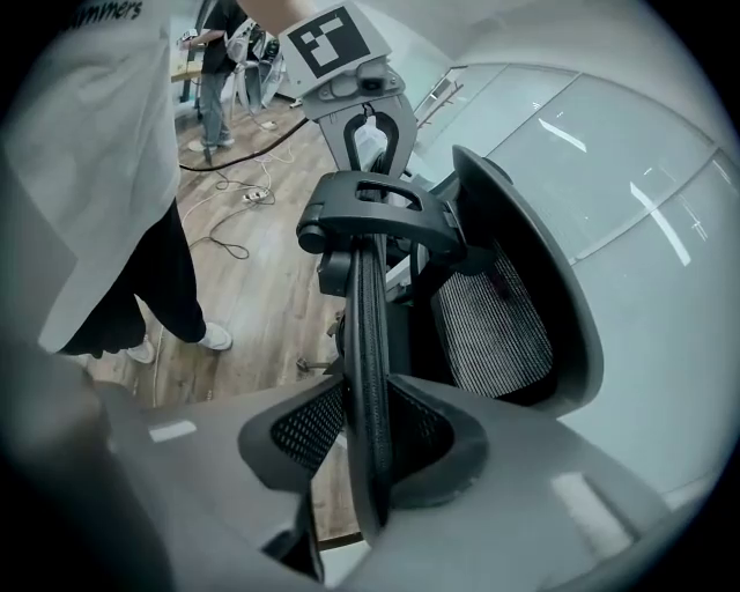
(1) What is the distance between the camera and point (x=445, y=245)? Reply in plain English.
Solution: 138 mm from the camera.
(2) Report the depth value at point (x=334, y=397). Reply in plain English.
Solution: 92 mm or so.
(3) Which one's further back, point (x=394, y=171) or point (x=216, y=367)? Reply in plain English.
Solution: Point (x=216, y=367) sits farther back.
